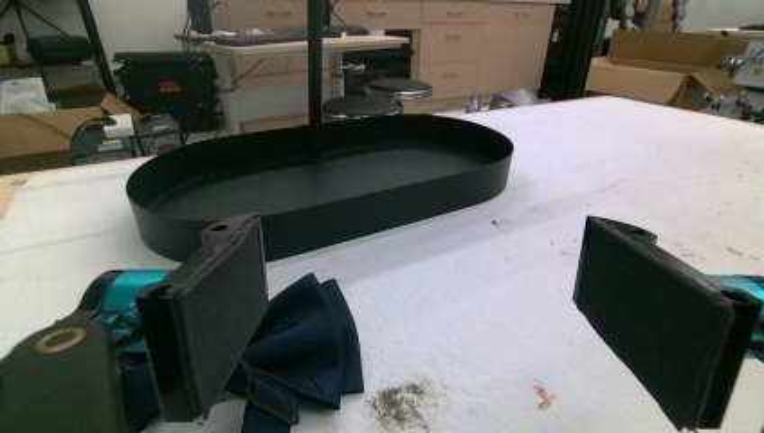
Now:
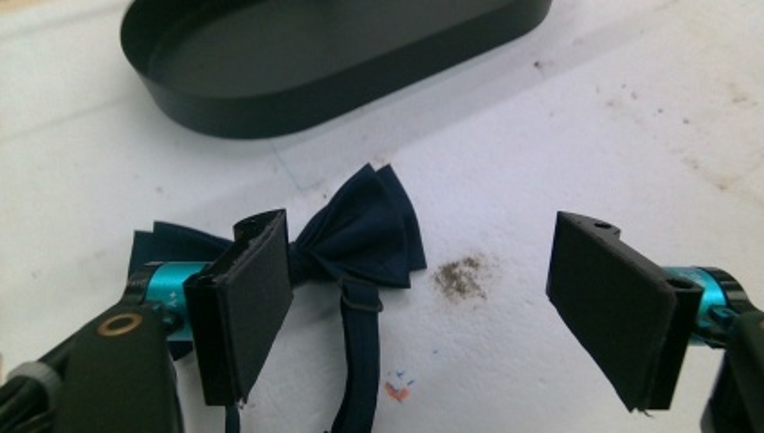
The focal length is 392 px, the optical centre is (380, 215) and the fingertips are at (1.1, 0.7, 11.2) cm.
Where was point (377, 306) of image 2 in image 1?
[292, 417]
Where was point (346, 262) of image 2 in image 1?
[273, 373]
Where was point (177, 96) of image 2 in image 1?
[162, 221]
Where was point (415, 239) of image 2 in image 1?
[353, 358]
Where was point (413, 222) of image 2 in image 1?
[353, 340]
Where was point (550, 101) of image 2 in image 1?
[506, 250]
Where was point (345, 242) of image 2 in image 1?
[274, 348]
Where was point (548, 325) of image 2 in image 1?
out of view
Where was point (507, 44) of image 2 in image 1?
[467, 208]
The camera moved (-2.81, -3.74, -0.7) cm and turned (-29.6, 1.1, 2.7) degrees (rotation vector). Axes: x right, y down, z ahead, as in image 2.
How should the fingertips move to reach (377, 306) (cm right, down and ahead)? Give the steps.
In image 1: (292, 417)
Lens distortion: small
With the camera's turn undone = (292, 417) rotated by (29.6, -1.1, -2.7) degrees = (298, 203)
Disparity in y = 203 - 306 = -103 px
Pixels from centre = 203 - 215 = -12 px
Depth = (focal length * move down - pixels from centre * move ahead) / disparity = (392 * (-3.74) - (-12) * (-0.7)) / (-103) = (-1466.08 - 8.4) / (-103) = -1474.48 / (-103) = 14.3 cm
Right of the camera = (x - centre x) * depth / focal length = (377 - 380) * 14.3 / 392 = -0.1 cm
Down from the camera = (y - centre y) * depth / focal length = (306 - 215) * 14.3 / 392 = 3.3 cm
Offset = (right, down, depth) - fingertips = (-0.1, 3.3, 14.3) - (1.1, 0.7, 11.2) = (-1.2, 2.6, 3.1) cm
Between the fingers? no
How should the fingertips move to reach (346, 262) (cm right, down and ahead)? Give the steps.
In image 1: (273, 373)
Lens distortion: small
With the camera's turn undone = (273, 373) rotated by (29.6, -1.1, -2.7) degrees = (275, 167)
Disparity in y = 167 - 262 = -95 px
Pixels from centre = 167 - 215 = -48 px
Depth = (focal length * move down - pixels from centre * move ahead) / disparity = (392 * (-3.74) - (-48) * (-0.7)) / (-95) = (-1466.08 - 33.6) / (-95) = -1499.68 / (-95) = 15.8 cm
Right of the camera = (x - centre x) * depth / focal length = (346 - 380) * 15.8 / 392 = -1.4 cm
Down from the camera = (y - centre y) * depth / focal length = (262 - 215) * 15.8 / 392 = 1.9 cm
Offset = (right, down, depth) - fingertips = (-1.4, 1.9, 15.8) - (1.1, 0.7, 11.2) = (-2.5, 1.2, 4.6) cm
Between the fingers? no
